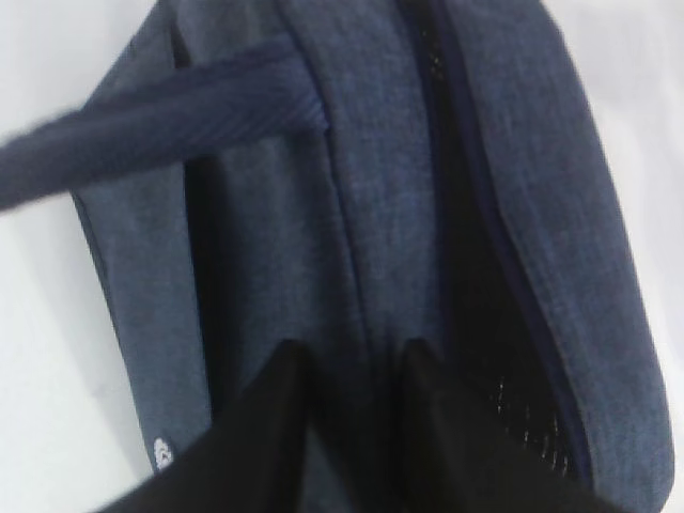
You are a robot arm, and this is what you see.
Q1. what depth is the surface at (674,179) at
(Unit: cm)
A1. 54.1 cm

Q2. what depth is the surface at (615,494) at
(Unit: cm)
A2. 11.3 cm

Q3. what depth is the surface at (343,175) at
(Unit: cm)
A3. 9.1 cm

